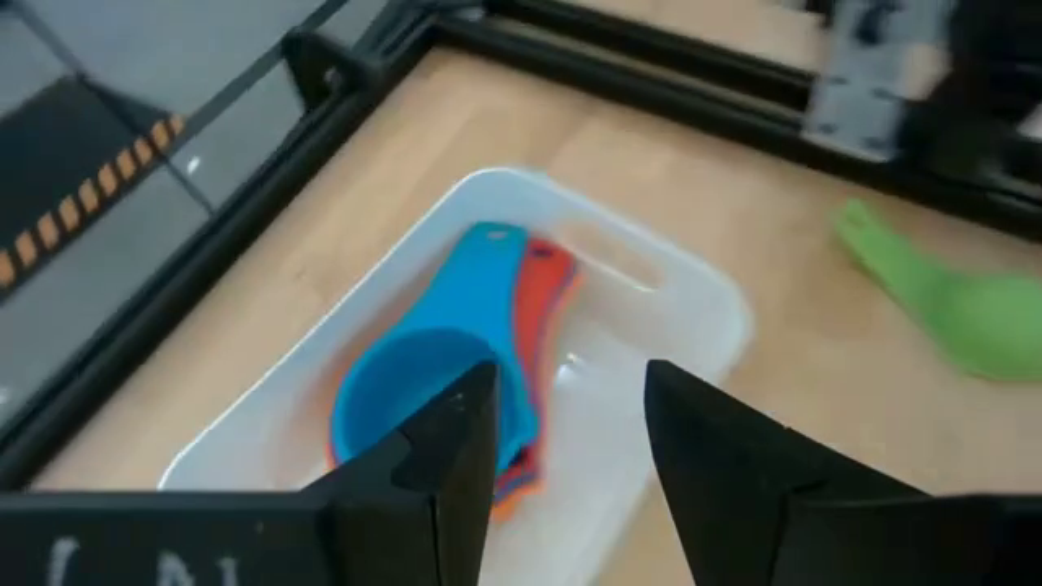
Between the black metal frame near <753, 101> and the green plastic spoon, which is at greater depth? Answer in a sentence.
Of the two, the black metal frame near <753, 101> and the green plastic spoon, the farther is the black metal frame.
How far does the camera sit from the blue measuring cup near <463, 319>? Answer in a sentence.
The distance from the camera to the blue measuring cup near <463, 319> is 8.1 inches.
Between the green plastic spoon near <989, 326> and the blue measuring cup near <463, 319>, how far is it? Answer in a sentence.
As the crow flies, the blue measuring cup near <463, 319> to the green plastic spoon near <989, 326> is 10.8 inches.
